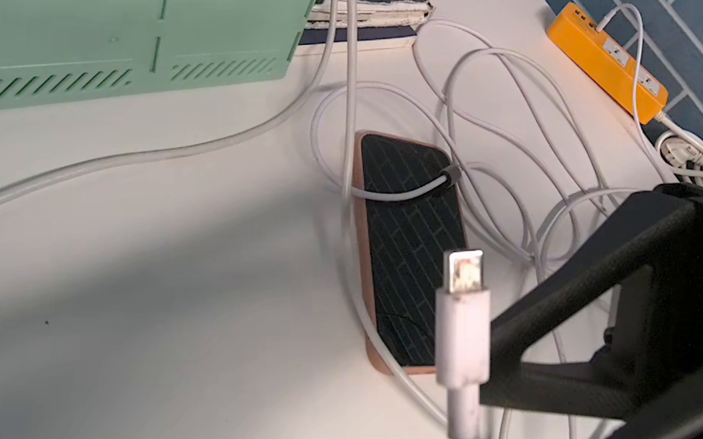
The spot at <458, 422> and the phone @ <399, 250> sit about 20.3 cm from each other.
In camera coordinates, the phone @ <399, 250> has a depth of 29.3 cm.
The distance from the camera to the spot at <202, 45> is 28.1 cm.
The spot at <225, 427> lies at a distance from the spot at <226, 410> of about 0.6 cm.
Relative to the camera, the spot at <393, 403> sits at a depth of 26.5 cm.
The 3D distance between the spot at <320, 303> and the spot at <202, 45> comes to 14.2 cm.
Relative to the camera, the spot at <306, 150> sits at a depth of 31.6 cm.
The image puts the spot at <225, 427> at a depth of 23.7 cm.
